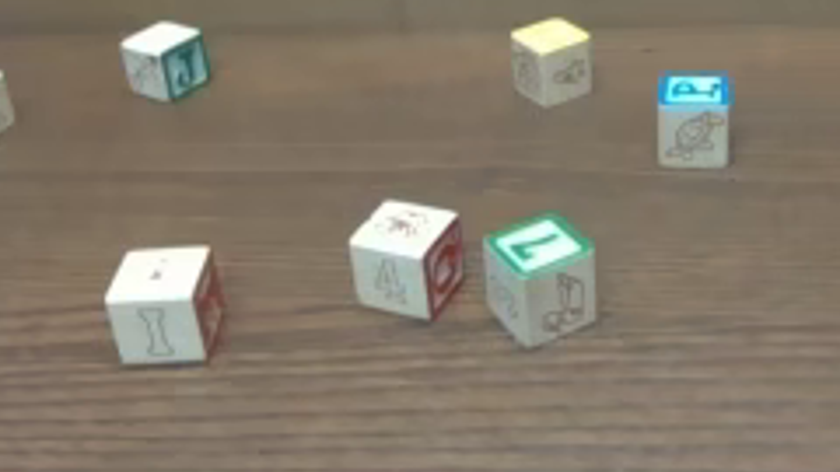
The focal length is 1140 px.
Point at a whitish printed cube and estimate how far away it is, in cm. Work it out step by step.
Position in the image: (166, 295)
Endpoints: (106, 304), (222, 304)
Size in the image = 222 - 106 = 116 px
Physical size ≈ 3.9 cm
Distance from the camera = focal length × physical size / size in the image = 1140 × 3.9 / 116 = 38.3 cm
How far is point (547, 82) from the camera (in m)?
0.552
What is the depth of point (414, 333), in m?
0.407
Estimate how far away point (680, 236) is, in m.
0.448
